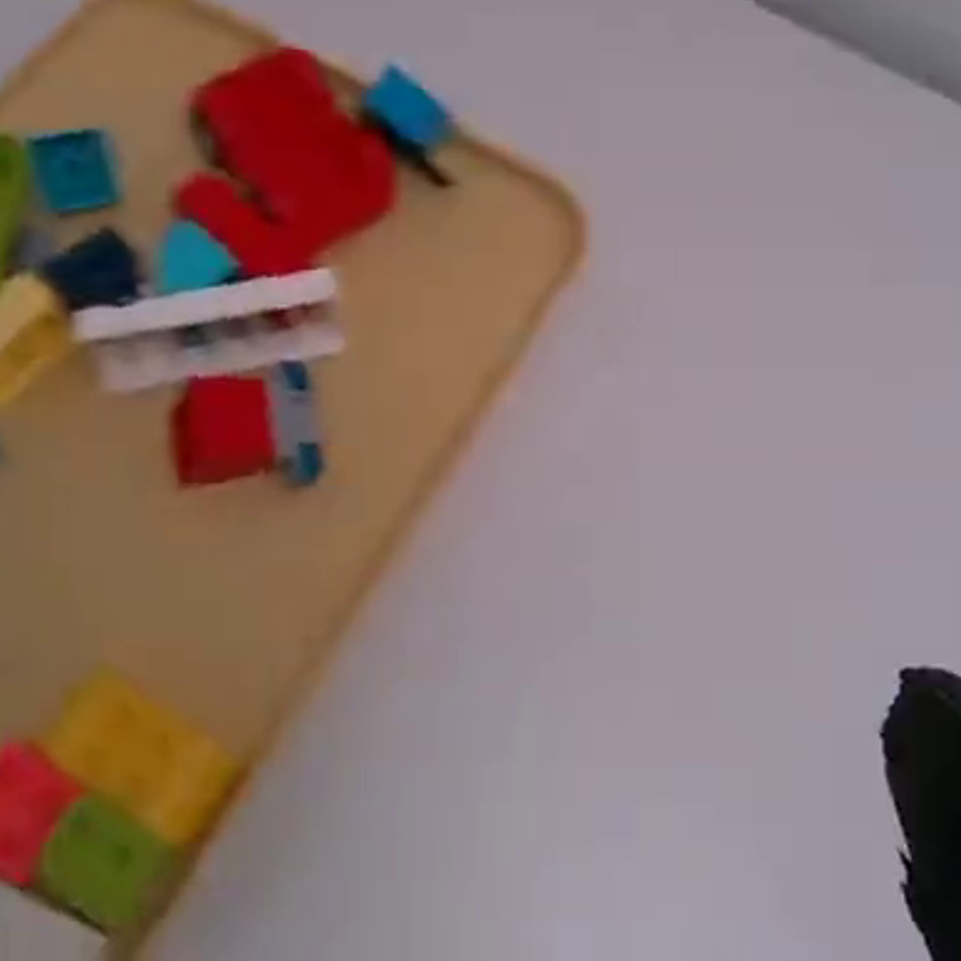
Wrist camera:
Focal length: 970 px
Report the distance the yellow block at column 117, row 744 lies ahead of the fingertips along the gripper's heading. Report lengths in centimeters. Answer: 16.0 centimeters
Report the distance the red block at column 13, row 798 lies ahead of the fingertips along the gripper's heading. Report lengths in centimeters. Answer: 14.4 centimeters
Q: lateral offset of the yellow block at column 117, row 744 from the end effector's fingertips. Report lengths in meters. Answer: left: 0.099 meters
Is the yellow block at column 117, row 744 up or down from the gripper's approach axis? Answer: down
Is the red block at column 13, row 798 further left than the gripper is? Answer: yes
